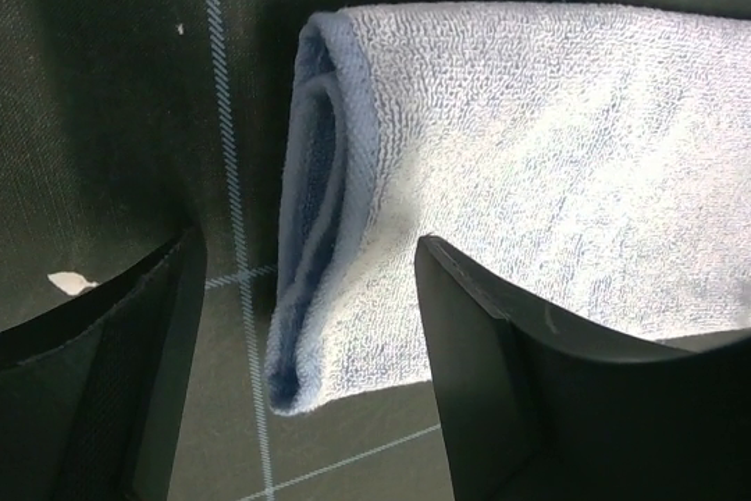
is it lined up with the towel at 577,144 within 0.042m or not No
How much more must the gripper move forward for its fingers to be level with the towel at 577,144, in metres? About 0.031m
